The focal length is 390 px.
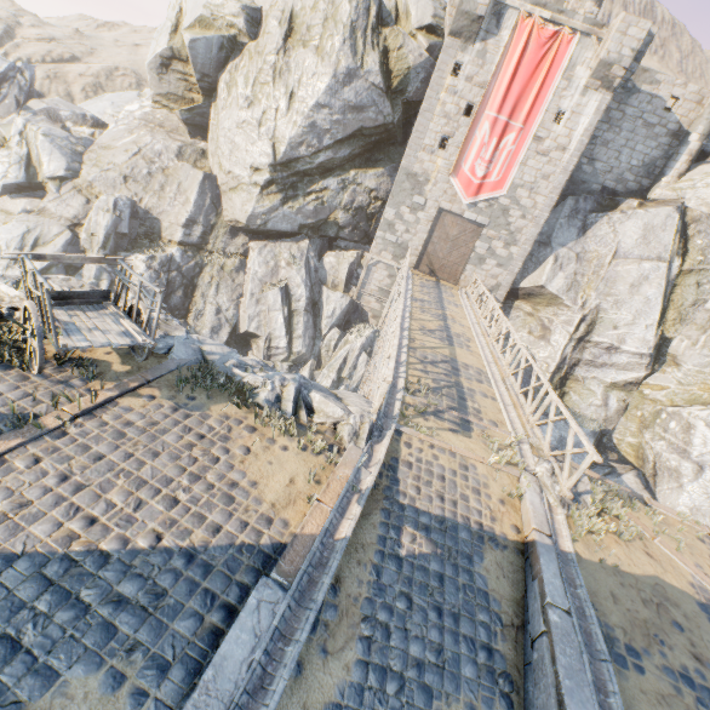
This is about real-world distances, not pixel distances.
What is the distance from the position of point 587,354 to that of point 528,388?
1446 centimetres

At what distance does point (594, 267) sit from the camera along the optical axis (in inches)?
923

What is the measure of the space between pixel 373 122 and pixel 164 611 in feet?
82.9

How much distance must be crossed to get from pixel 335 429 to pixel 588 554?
514cm

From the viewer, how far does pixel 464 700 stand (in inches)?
198

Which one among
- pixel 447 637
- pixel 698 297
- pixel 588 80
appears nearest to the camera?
pixel 447 637

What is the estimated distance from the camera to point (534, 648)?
549 centimetres

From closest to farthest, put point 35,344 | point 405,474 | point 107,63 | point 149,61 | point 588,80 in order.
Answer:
point 35,344
point 405,474
point 588,80
point 149,61
point 107,63

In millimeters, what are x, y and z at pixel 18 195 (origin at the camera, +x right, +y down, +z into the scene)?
(-20885, -9894, 23465)

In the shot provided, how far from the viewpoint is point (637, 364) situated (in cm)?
2154

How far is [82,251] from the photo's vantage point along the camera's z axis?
74.8ft

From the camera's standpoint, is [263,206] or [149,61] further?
[149,61]

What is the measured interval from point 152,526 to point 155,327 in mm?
3291

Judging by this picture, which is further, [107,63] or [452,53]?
[107,63]

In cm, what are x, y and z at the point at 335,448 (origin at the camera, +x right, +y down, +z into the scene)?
(-37, 169, 702)

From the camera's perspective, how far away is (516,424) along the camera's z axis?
10430 mm

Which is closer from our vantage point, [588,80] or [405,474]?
[405,474]

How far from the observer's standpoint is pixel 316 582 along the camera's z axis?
4.92 m

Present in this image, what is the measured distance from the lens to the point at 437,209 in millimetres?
23493

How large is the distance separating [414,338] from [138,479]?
1010cm

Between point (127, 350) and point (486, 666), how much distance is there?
808 cm

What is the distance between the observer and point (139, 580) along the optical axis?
4.26m

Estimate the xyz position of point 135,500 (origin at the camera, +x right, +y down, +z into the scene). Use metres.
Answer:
(-2.88, 1.91, 5.03)
